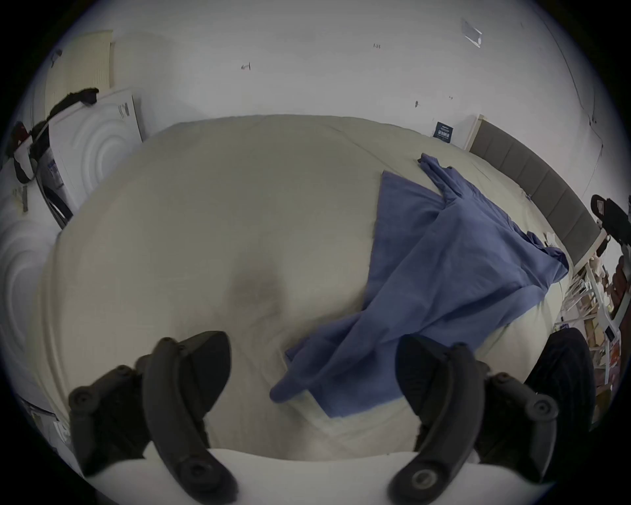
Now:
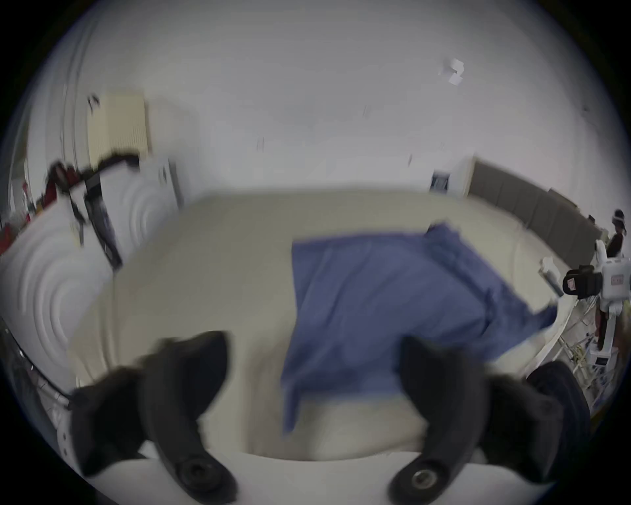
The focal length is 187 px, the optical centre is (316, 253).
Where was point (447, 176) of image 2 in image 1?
[450, 130]
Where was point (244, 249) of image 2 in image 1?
[226, 169]
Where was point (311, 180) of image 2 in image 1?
[304, 109]
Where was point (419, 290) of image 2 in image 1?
[471, 236]
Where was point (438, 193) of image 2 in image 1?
[442, 141]
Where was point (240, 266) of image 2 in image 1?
[220, 191]
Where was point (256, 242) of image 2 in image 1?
[244, 161]
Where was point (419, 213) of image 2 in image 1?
[433, 155]
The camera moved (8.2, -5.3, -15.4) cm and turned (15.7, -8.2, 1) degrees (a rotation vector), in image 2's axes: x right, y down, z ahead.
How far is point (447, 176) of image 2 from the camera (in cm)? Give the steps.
Same point in image 1: (450, 130)
Lens distortion: too large to triangulate
Estimated depth ≈ 113.3 cm
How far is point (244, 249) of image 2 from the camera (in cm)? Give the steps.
Same point in image 1: (226, 169)
Lens distortion: too large to triangulate
Estimated depth ≈ 51.4 cm
